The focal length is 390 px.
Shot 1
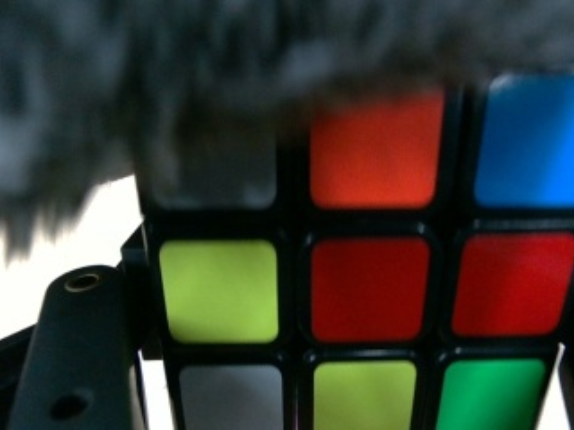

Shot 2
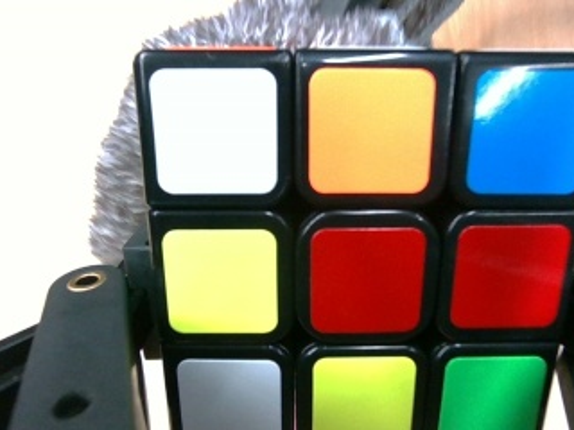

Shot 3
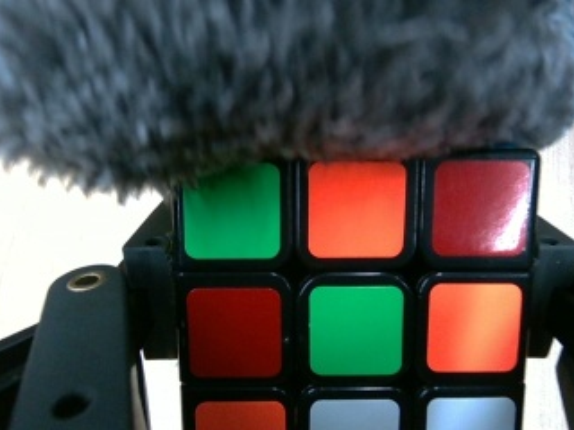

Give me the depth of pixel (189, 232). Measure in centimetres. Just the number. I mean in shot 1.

6.5

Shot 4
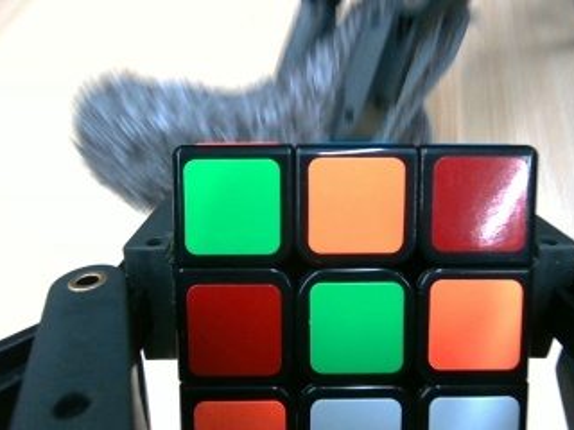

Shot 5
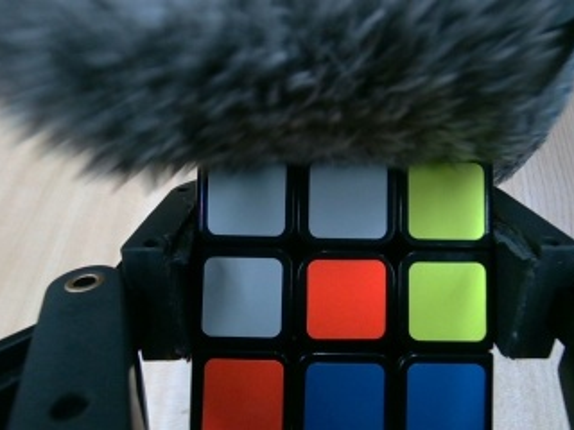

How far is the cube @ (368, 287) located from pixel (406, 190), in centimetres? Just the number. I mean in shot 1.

1.8

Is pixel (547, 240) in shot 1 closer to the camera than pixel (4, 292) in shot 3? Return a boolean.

True

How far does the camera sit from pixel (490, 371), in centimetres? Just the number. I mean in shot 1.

6.8

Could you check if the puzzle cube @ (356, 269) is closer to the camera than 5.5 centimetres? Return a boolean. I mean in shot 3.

False

